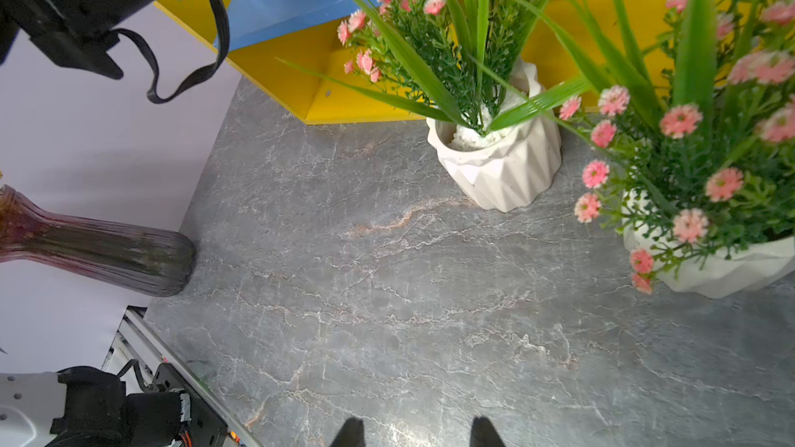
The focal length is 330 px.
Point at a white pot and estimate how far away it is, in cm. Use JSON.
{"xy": [504, 173], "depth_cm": 23.4}
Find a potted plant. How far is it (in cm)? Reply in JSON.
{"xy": [426, 41], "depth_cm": 16.7}
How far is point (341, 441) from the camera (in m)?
0.08
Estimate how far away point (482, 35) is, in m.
0.16
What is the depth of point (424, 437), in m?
0.27
